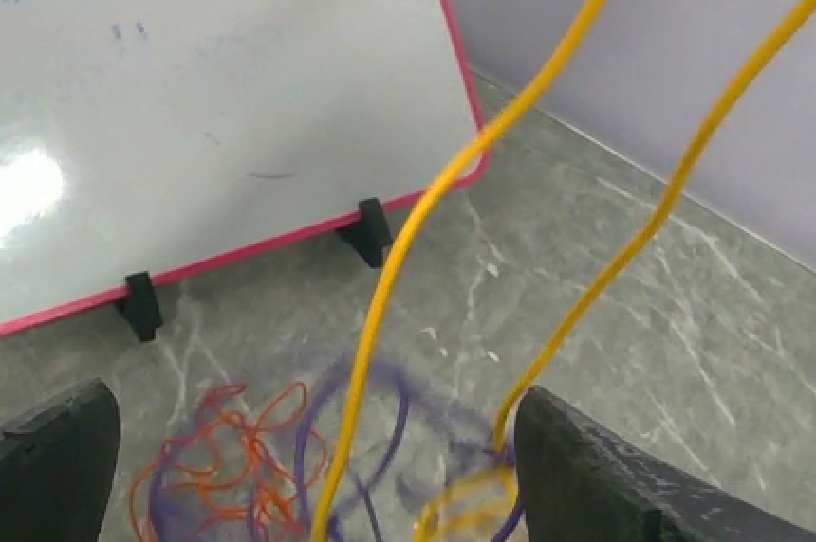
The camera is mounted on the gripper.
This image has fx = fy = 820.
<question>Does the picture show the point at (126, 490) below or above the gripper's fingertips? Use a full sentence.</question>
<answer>The point at (126, 490) appears below the gripper's fingertips in the picture.</answer>
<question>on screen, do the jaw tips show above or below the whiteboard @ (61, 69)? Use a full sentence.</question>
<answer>In the camera image, the jaw tips are below the whiteboard @ (61, 69).</answer>
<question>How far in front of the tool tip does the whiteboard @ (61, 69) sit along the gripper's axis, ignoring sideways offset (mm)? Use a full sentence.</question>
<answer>For the fingertips to be even with the whiteboard @ (61, 69), the arm must advance 292mm.</answer>
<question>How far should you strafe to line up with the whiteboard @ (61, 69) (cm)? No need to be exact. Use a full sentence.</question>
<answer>Laterally, the whiteboard @ (61, 69) lies away from the gripper tips by 15cm left.</answer>
